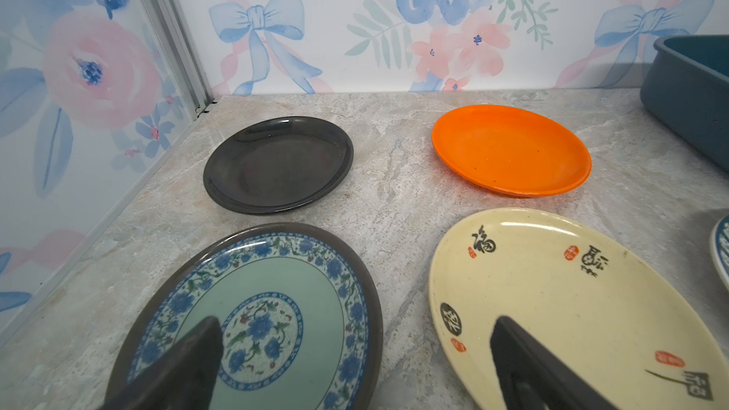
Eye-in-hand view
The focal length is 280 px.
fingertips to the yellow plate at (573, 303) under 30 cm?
Yes.
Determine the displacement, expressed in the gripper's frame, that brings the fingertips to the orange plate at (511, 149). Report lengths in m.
Right 0.172 m, down 0.033 m, forward 0.224 m.
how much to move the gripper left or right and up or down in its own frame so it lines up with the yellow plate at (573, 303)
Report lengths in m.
Right 0.146 m, down 0.072 m.
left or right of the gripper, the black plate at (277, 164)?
Left.
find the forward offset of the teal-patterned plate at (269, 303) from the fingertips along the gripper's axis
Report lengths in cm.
7.5 cm.
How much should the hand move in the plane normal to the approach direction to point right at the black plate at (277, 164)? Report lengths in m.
Left 0.084 m, down 0.041 m.
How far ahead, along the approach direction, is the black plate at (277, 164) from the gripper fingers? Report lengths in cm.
20.8 cm.
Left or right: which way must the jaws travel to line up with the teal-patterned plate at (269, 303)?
Left.
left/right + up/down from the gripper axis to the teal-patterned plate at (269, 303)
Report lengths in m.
Left 0.061 m, down 0.077 m.
